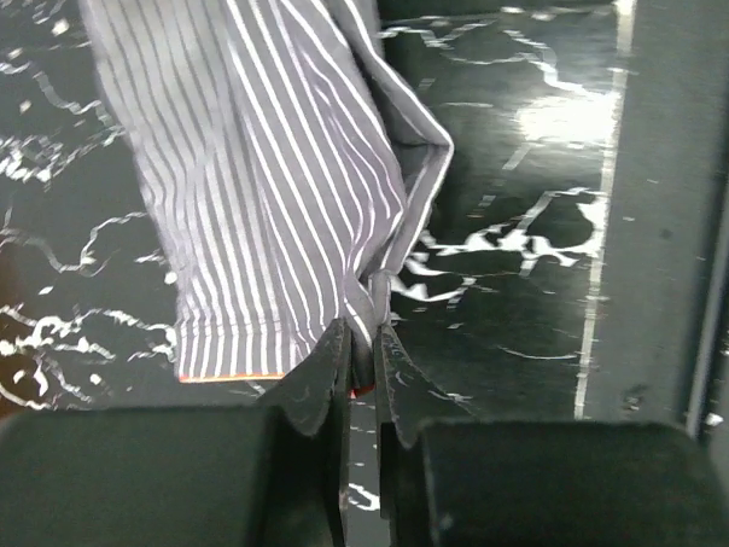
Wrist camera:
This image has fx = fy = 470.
Work out how far the surface at (553,309) is from the camera's viewpoint.
(a) 12.2cm
(b) 36.7cm
(c) 25.4cm
(d) 17.6cm
=> d
Determine whether the surface at (601,7) is positioned farther from the camera than the surface at (156,198).
(a) Yes
(b) No
=> b
how far away is the surface at (454,330) from the camera in this shot
(a) 57.6cm
(b) 19.1cm
(c) 33.2cm
(d) 11.0cm
=> b
What distance separates the surface at (1,279) from the camera?
(a) 28.8cm
(b) 17.5cm
=> a
